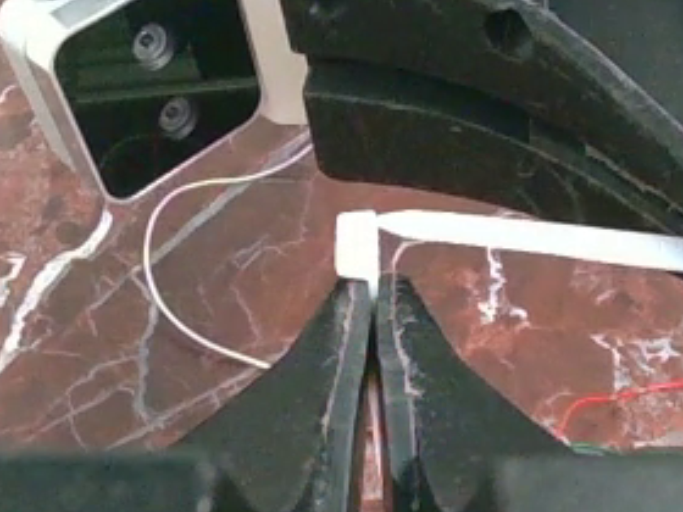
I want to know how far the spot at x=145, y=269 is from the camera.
The spot at x=145, y=269 sits about 0.419 metres away.
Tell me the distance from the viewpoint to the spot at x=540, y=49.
Roughly 0.133 metres.
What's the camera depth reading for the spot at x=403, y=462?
Somewhere near 0.080 metres.
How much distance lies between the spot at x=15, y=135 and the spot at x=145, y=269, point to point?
Straight line: 0.136 metres.
